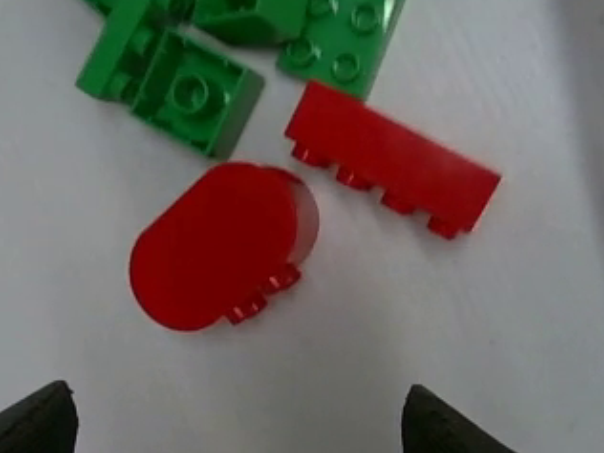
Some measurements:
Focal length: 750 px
Q1. Give the depth of the spot at pixel x=323, y=123 relative to the camera. I need it in centimetres.
A1. 23 cm, roughly.

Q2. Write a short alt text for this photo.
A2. Red and green toy bricks lie scattered on a pale surface, with dark gripper tips at the bottom edge.

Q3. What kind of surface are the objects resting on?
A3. A plain, light grey or white surface

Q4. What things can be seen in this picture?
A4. There are several green toy bricks, a red brick with a row of studs, a red piece with rounded ends, and two dark gripper tips.

